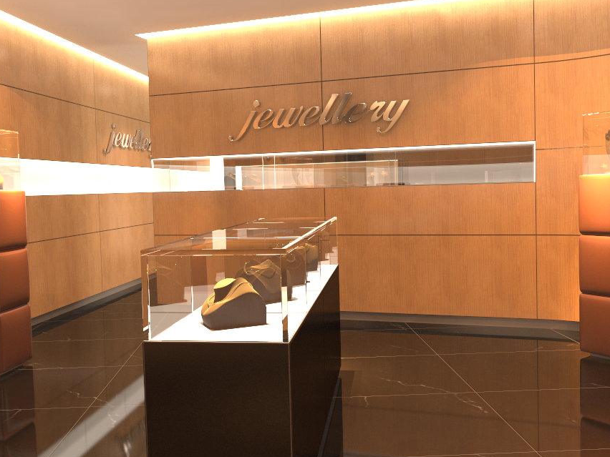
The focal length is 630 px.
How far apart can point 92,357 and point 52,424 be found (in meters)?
1.64

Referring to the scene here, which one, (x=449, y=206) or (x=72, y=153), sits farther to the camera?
(x=72, y=153)

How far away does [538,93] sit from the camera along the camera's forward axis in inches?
243

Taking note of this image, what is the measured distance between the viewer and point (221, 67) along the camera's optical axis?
7173 millimetres

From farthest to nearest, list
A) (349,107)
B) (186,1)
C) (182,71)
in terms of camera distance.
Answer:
1. (182,71)
2. (349,107)
3. (186,1)

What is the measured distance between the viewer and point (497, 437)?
12.1 ft

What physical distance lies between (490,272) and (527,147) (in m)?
1.28

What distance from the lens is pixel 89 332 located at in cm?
664

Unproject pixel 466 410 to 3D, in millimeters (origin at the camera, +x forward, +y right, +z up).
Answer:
(4133, 1036, -1167)

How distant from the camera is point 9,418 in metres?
4.13

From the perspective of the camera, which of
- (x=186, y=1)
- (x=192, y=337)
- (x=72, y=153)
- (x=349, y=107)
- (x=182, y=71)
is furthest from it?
(x=72, y=153)

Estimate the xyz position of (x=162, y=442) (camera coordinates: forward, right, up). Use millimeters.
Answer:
(2603, -584, -874)

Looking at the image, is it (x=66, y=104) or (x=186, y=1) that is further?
(x=66, y=104)

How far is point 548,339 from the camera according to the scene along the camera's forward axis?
5.92 m

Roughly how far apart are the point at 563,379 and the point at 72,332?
472 centimetres

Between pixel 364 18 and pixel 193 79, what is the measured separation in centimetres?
208

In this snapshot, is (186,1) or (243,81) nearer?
(186,1)

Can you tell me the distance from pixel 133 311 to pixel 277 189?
240cm

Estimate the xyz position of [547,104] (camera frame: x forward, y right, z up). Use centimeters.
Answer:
(614, 233, 120)

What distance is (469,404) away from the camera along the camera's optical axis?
13.9 ft

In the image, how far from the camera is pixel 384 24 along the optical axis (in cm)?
657

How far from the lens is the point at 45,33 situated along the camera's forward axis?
7.24 metres

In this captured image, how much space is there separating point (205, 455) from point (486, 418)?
2.09 meters
